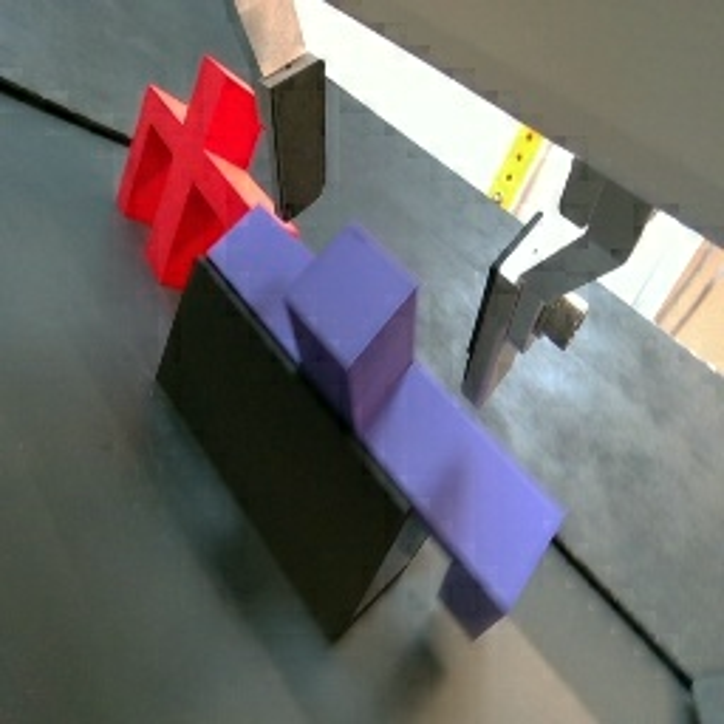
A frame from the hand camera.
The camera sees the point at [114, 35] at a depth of 0.408 m.
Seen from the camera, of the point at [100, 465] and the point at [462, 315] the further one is the point at [462, 315].
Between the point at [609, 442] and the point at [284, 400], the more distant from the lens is the point at [609, 442].
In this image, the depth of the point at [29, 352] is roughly 0.170 m.
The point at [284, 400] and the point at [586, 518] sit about 0.276 m from each other.
